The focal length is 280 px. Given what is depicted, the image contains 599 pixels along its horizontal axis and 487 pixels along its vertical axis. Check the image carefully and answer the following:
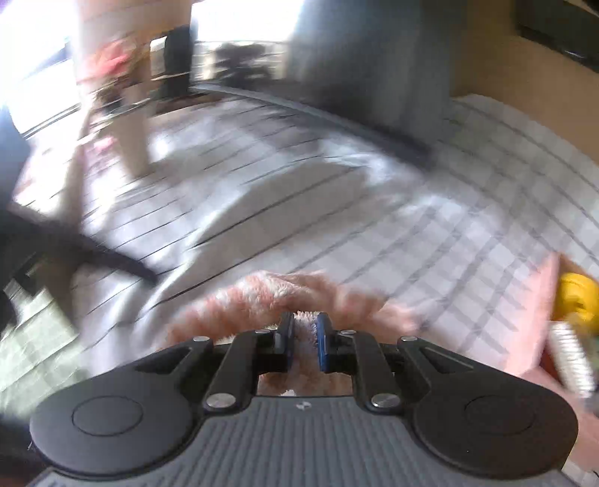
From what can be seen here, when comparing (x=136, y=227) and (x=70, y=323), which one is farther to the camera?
(x=136, y=227)

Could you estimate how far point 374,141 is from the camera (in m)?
0.323

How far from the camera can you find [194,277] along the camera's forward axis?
0.924 feet

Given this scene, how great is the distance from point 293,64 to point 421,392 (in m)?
0.474

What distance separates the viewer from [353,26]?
277 millimetres

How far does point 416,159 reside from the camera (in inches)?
11.39

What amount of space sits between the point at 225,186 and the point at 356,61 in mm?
246

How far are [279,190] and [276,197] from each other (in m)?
0.011

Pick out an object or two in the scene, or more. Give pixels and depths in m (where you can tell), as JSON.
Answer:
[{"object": "sock", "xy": [277, 296]}, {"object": "box", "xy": [539, 315], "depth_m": 0.209}]

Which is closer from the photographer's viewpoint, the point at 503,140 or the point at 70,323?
the point at 70,323

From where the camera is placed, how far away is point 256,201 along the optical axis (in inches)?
13.25

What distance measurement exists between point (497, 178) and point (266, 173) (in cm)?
32.3

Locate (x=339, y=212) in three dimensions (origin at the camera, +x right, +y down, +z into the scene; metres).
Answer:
(0.047, -0.061, 0.381)

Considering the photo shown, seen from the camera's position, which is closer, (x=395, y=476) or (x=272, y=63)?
(x=395, y=476)

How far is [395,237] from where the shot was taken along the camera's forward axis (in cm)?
36.2

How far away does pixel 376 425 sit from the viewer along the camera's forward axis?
50mm

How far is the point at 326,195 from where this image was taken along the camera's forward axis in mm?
376

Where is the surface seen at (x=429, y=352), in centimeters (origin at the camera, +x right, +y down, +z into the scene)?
(3.9, 3.0, 7.8)
